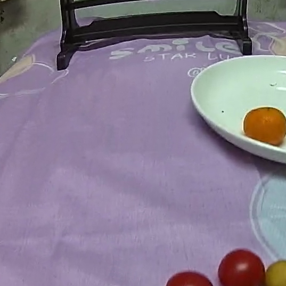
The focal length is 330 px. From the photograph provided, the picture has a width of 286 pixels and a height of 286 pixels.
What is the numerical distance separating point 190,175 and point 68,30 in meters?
0.45

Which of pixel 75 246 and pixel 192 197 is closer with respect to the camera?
pixel 75 246

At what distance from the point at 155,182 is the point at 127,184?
0.03m

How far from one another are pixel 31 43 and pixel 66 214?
1168mm

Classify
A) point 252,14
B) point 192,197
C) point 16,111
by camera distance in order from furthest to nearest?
point 252,14 > point 16,111 > point 192,197

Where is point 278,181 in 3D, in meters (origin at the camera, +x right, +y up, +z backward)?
(0.123, -0.034, -0.279)

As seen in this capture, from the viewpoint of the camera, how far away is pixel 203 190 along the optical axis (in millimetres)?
280

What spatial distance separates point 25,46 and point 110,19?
0.79 m

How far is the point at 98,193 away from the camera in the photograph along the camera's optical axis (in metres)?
0.29

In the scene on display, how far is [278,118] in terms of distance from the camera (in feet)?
0.99

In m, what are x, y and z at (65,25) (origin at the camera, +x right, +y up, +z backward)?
(-0.162, 0.226, -0.599)

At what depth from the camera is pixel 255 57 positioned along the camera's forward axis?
450 mm

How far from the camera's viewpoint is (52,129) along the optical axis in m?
0.39

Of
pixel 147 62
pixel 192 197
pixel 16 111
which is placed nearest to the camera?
pixel 192 197

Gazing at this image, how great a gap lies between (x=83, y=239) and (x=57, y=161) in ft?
0.36

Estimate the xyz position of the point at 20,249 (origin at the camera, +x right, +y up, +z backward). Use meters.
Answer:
(-0.107, -0.081, -0.253)

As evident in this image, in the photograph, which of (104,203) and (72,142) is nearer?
(104,203)

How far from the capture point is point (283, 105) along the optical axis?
15.29 inches

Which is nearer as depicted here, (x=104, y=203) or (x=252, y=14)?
(x=104, y=203)

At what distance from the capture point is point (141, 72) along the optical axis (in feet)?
1.65

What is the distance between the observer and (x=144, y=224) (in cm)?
25.7

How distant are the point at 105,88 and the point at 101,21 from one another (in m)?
0.23

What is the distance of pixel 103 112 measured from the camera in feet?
1.36
